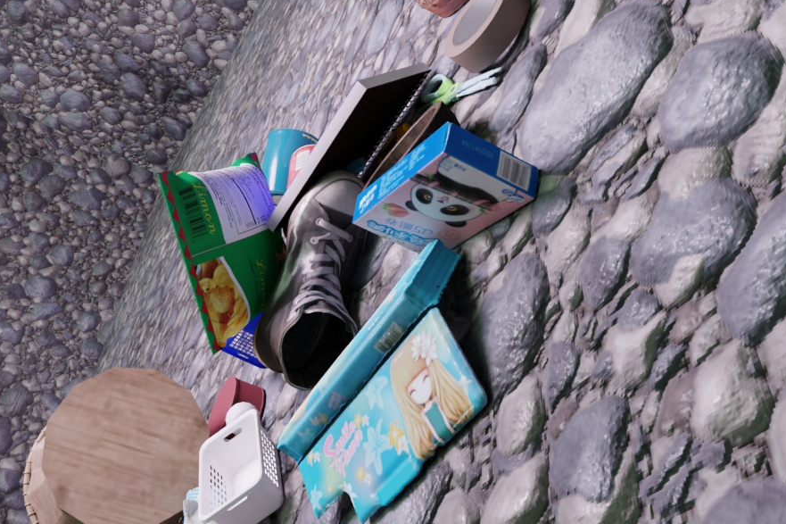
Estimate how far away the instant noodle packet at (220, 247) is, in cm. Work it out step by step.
Opposite edges: (201, 171), (262, 368)
Real size across the view ~ 24.0 cm
Size in pixels = sqrt((262 - 201)**2 + (368 - 171)**2) = 206 px
Focal length ~ 820 px
Depth = focal length * real size / size in pixels = 820 * 24.0 / 206 = 95.5 cm
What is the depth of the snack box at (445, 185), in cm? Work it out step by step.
Opposite edges: (353, 222), (538, 169)
Real size across the view ~ 16.1 cm
Size in pixels = sqrt((538 - 353)**2 + (222 - 169)**2) = 192 px
Depth = focal length * real size / size in pixels = 820 * 16.1 / 192 = 68.8 cm
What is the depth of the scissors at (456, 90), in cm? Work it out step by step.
Opposite edges: (422, 91), (497, 83)
Real size across the view ~ 7.9 cm
Size in pixels = sqrt((497 - 422)**2 + (91 - 83)**2) = 75 px
Depth = focal length * real size / size in pixels = 820 * 7.9 / 75 = 86.4 cm
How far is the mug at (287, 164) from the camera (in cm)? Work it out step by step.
Opposite edges: (314, 135), (275, 201)
Real size across the view ~ 11.8 cm
Size in pixels = sqrt((314 - 275)**2 + (201 - 135)**2) = 77 px
Depth = focal length * real size / size in pixels = 820 * 11.8 / 77 = 125.7 cm
